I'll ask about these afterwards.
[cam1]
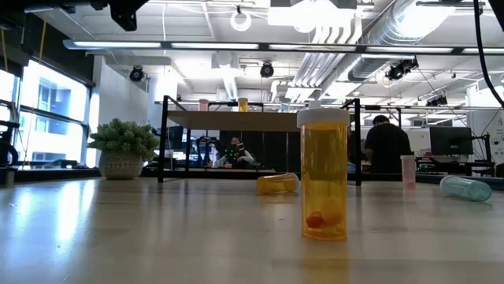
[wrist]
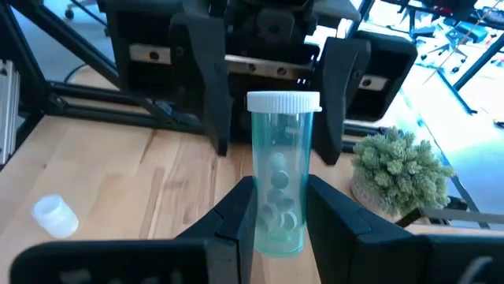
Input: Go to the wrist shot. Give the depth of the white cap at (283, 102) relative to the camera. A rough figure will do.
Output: ~9 centimeters
